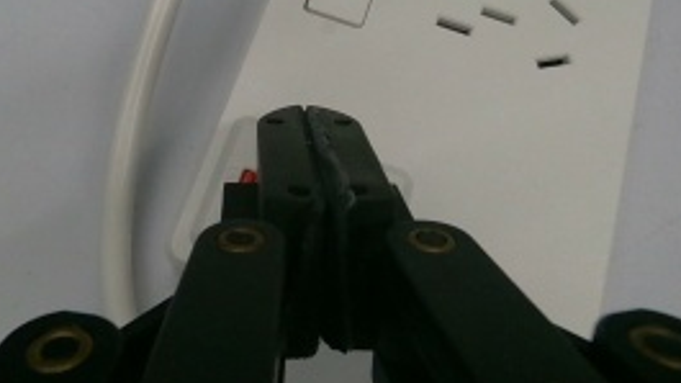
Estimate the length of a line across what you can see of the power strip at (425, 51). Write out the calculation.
Actual span: about 8.3 cm
Edges: (264, 23), (636, 89)
Span in pixels = sqrt((636 - 264)^2 + (89 - 23)^2) = 378 px
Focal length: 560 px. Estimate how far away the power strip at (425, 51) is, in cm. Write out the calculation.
Depth = focal length * actual span / span in pixels = 560 * 8.3 / 378 = 12.3 cm
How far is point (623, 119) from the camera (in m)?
0.119
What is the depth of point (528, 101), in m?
0.120
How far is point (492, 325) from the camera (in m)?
0.060
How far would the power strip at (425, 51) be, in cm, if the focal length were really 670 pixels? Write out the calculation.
Depth = focal length * actual span / span in pixels = 670 * 8.3 / 378 = 14.7 cm
